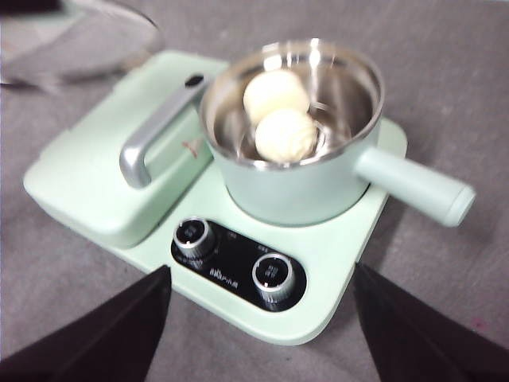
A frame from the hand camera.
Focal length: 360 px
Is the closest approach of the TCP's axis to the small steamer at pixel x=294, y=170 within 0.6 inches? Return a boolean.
False

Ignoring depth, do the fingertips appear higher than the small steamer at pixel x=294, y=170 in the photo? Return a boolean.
False.

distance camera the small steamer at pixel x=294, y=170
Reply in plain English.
It's about 10.4 inches away.

